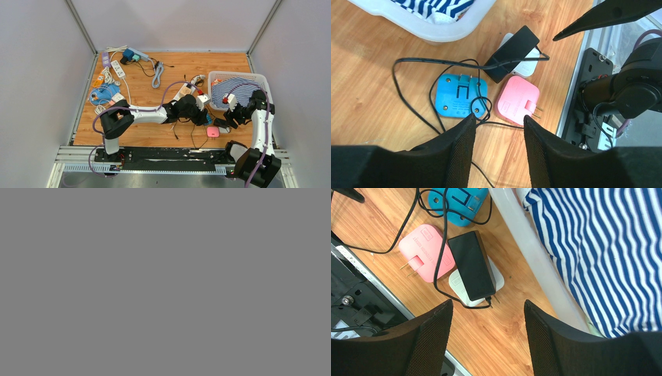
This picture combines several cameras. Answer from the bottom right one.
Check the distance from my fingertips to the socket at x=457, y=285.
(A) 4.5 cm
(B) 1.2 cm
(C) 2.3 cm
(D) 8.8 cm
D

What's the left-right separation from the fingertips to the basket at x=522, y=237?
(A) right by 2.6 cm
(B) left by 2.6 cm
A

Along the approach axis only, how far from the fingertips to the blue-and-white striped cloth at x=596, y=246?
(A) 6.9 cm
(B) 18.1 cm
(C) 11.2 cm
A

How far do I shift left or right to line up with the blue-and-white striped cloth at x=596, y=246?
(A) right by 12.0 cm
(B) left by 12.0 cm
A

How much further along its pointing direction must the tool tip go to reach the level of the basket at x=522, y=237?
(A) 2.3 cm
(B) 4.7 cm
A

